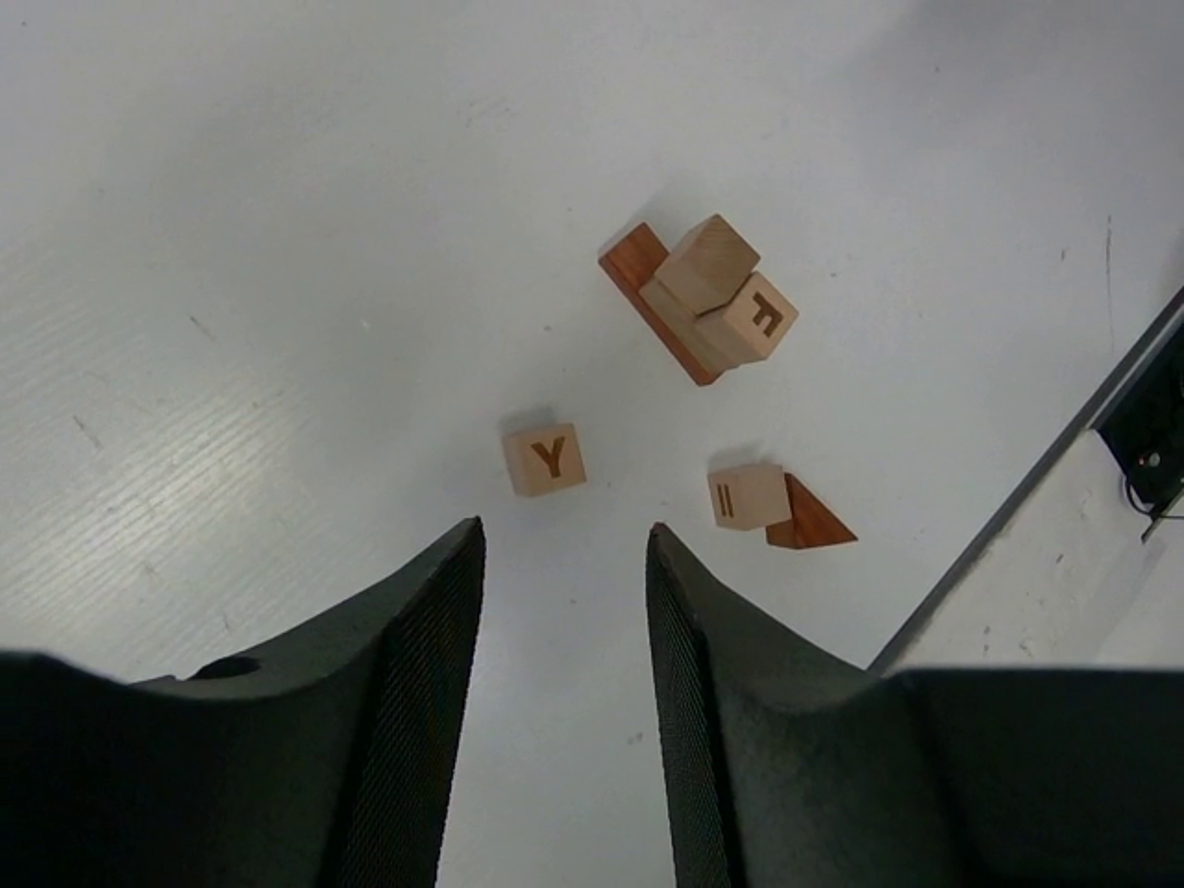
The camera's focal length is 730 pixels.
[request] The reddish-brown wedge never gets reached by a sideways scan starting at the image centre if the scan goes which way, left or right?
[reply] left
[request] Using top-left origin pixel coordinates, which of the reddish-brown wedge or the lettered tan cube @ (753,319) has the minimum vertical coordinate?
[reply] the lettered tan cube
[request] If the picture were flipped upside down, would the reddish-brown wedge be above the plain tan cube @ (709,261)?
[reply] yes
